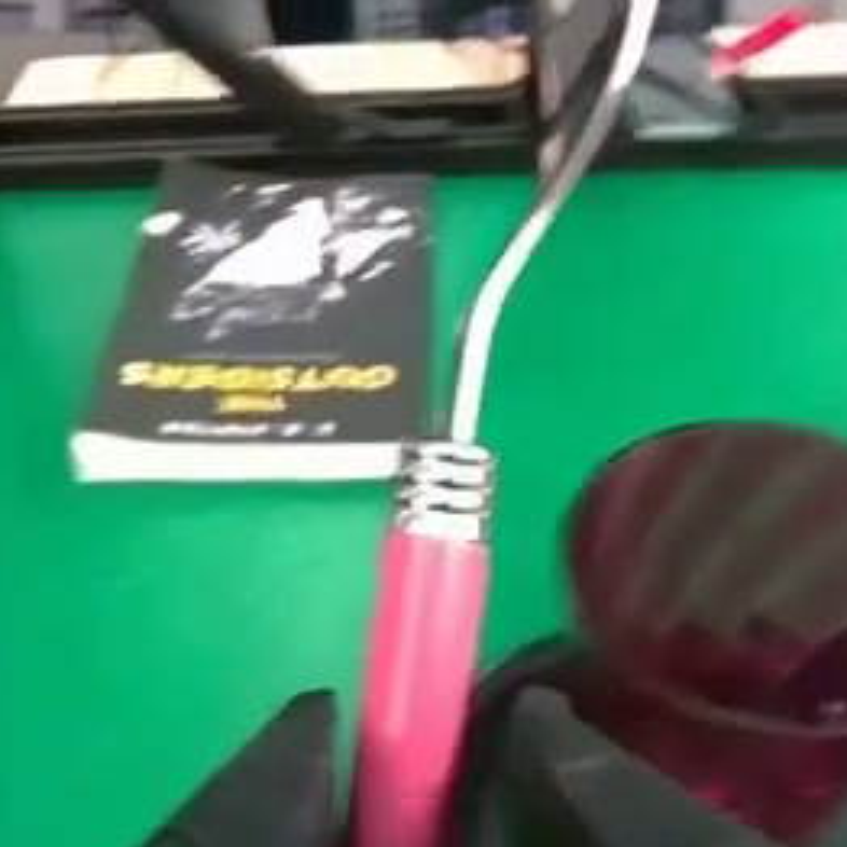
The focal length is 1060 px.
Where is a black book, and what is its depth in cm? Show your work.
Location: (260, 386)
Edges: (117, 323), (428, 323)
Apparent size = 428 − 117 = 311 px
True size ≈ 14.1 cm
Depth = focal length × true size / apparent size = 1060 × 14.1 / 311 = 48.1 cm
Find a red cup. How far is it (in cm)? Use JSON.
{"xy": [777, 567], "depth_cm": 27.3}
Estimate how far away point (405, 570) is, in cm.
9.0
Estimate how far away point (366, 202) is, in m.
0.551
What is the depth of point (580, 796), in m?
0.080
